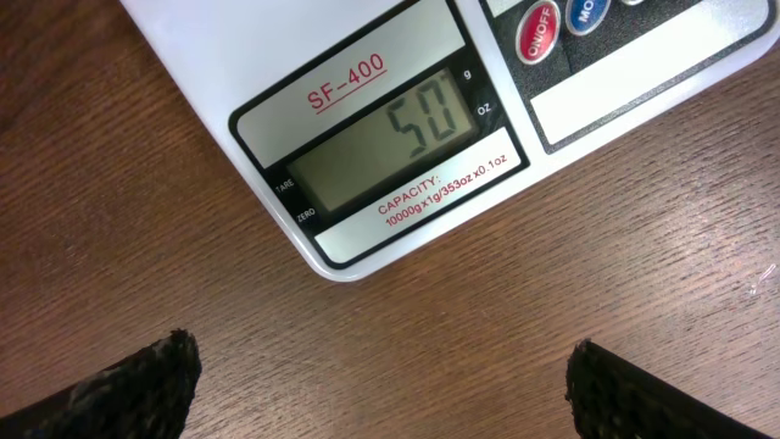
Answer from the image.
To line the gripper up with the scale near (391, 110), it needs to move 1mm right.
The side offset from the fingertips to the display near (423, 122) works out to 10mm right.
Along where the gripper points, the separation between its tips and the display near (423, 122) is 41mm.
To be level with the scale near (391, 110), the gripper must still advance 40mm.
